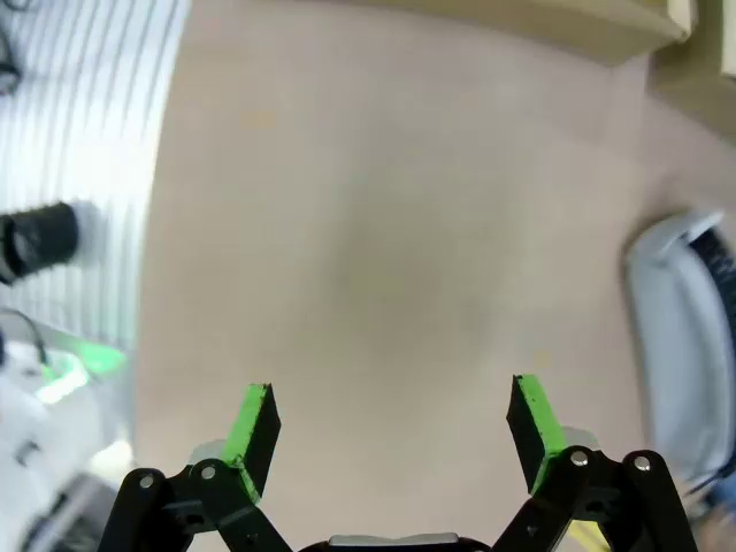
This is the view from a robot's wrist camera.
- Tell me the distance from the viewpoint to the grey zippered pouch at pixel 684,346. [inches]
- 8.6 in
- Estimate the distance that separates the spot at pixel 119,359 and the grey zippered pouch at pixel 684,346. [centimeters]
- 56.7 cm
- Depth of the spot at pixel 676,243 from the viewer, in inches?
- 7.9 in
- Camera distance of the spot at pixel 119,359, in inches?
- 17.8 in
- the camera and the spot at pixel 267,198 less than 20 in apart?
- yes
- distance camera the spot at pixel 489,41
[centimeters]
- 22.4 cm
